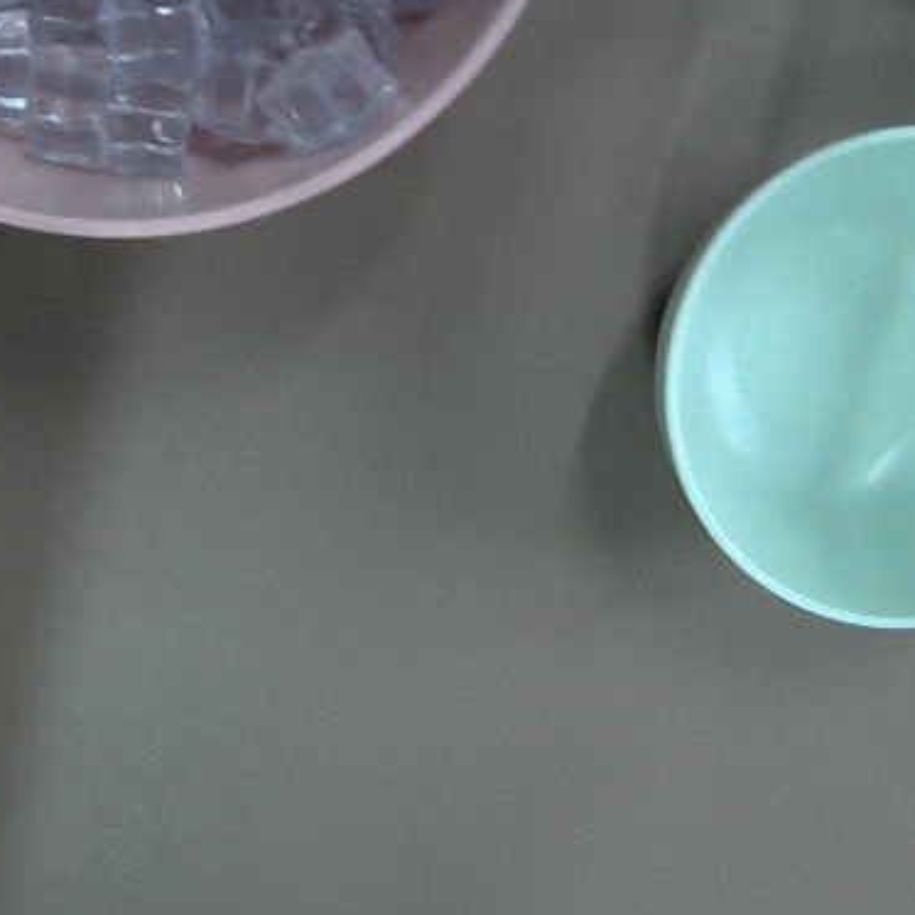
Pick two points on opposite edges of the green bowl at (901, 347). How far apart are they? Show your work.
Actual span ~ 13.6 cm
Edges: (900, 128), (900, 626)
Apparent span = 626 - 128 = 498 px
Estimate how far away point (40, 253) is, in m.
0.336
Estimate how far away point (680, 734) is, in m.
0.366
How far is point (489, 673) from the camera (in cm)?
35.8
